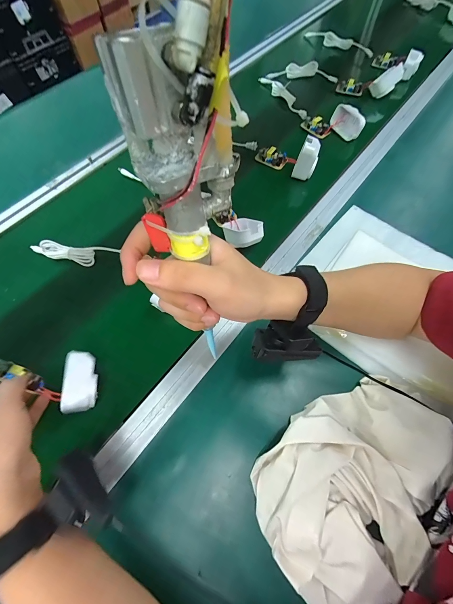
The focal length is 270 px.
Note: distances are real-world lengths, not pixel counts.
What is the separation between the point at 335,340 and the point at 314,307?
15.5 centimetres

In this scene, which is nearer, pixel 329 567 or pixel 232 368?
pixel 329 567

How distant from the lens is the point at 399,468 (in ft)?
0.93

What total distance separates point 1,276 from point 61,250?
10.7cm

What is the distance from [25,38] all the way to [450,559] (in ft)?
9.87

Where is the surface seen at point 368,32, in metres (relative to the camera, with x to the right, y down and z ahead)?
(0.750, -1.426, 1.448)

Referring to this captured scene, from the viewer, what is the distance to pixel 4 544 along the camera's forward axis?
7.93 inches

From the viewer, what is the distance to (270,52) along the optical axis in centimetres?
86.3

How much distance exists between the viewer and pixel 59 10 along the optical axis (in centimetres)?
188.6

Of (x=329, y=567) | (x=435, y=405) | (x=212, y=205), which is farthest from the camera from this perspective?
(x=435, y=405)

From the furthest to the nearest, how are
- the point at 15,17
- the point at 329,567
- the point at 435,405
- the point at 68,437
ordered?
the point at 15,17, the point at 68,437, the point at 435,405, the point at 329,567

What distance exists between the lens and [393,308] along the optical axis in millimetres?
301

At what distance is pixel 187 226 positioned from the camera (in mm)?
168

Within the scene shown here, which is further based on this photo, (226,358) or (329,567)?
(226,358)

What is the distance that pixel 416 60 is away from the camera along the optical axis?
2.232 feet

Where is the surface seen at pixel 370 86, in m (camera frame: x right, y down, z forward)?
(0.345, -0.515, 0.653)

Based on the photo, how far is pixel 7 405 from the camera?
0.26m

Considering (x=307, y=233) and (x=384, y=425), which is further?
(x=307, y=233)

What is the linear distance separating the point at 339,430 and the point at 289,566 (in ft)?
0.43

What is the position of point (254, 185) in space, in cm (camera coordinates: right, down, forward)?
(6.6, -27.2, 63.8)

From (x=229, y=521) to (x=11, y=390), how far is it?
27.0 centimetres

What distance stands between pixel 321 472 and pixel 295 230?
0.36 meters

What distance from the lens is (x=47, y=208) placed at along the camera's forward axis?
475 mm
